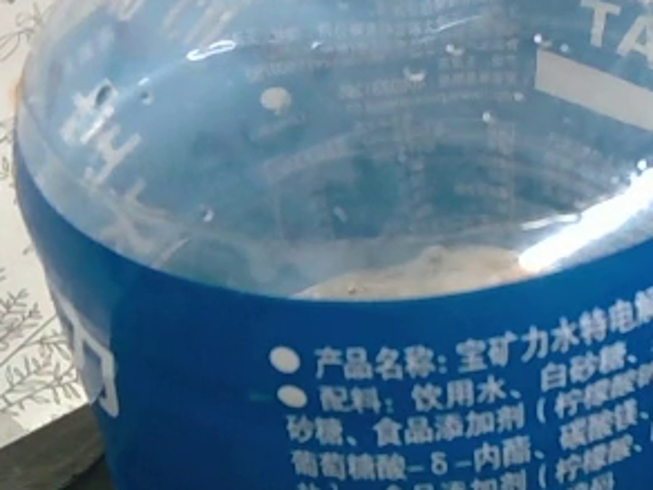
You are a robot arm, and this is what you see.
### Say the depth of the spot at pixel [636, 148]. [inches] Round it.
2 inches

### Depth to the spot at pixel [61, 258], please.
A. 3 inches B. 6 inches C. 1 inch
A.

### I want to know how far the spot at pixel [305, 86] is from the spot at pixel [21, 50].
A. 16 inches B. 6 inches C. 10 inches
A.

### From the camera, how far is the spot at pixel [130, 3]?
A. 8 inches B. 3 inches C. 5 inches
B.

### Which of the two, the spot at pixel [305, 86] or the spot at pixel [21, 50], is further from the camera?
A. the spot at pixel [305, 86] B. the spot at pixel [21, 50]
B.

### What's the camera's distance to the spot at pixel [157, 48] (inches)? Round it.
3 inches

